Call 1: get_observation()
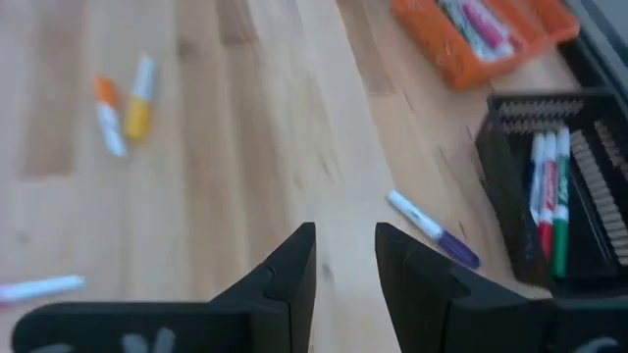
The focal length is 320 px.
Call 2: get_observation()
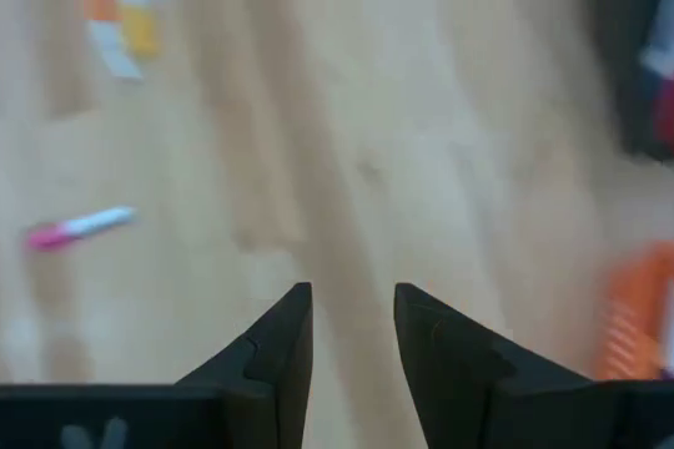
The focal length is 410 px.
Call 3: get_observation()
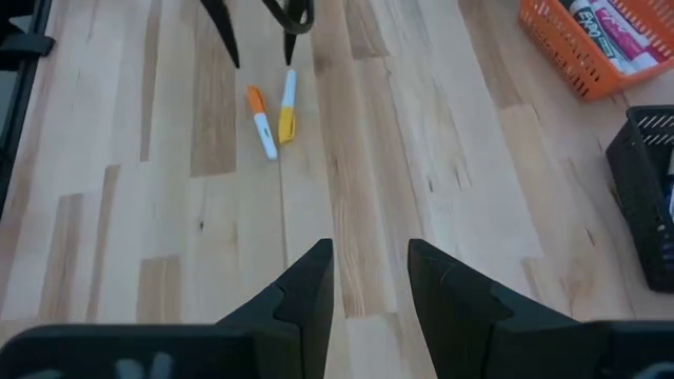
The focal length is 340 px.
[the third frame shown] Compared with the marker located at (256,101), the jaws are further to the right in the image.
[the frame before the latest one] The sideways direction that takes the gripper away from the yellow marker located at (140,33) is right.
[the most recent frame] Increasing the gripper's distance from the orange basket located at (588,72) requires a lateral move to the left.
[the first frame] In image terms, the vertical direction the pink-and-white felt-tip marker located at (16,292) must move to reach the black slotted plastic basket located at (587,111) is up.
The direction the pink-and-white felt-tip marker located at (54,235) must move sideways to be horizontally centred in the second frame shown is right.
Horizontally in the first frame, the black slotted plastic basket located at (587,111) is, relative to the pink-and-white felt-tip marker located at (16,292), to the right.
